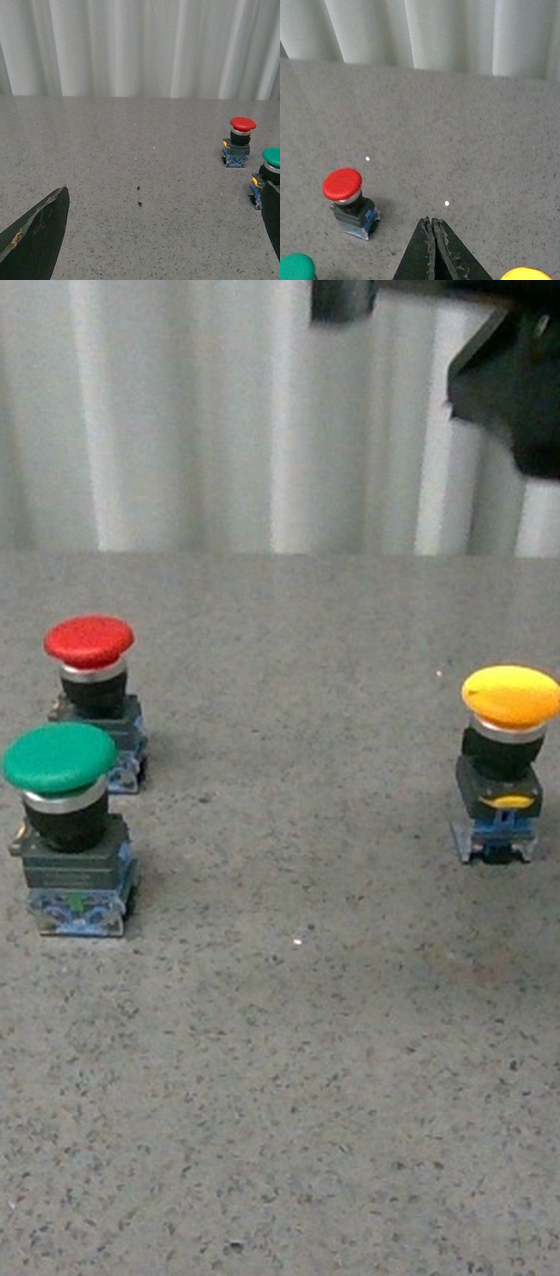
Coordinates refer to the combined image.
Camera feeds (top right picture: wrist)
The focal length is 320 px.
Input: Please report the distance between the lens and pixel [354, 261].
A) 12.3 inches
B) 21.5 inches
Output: A
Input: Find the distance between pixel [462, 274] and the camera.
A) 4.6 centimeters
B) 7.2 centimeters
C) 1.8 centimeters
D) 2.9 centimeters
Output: B
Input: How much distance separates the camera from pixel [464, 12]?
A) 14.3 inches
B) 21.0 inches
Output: B
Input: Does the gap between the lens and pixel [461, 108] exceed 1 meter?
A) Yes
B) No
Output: B
